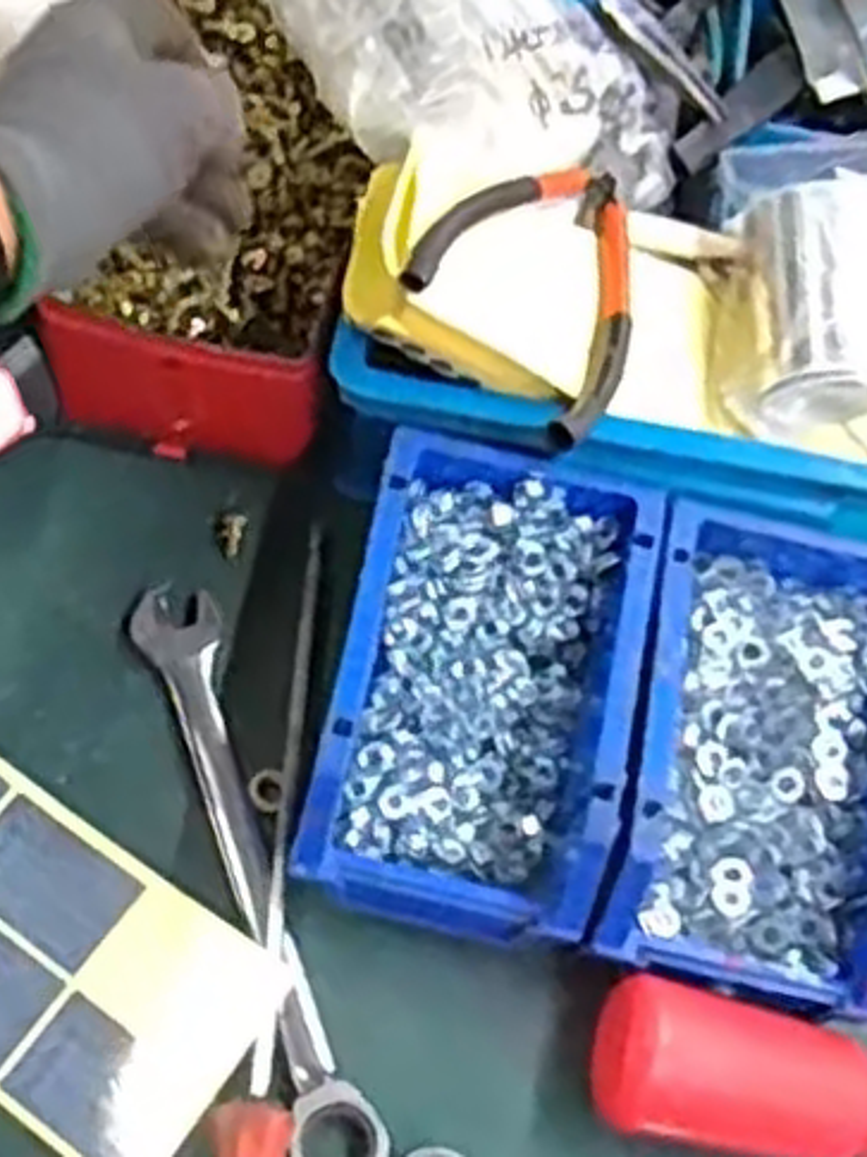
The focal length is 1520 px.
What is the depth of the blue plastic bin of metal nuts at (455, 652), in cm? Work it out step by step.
Opposite edges: (543, 463), (429, 929)
Real size: about 17.1 cm
Size in pixels = sqrt((543 - 429)^2 + (929 - 463)^2) = 480 px
Distance from the camera = focal length * real size / size in pixels = 1520 * 17.1 / 480 = 54.2 cm
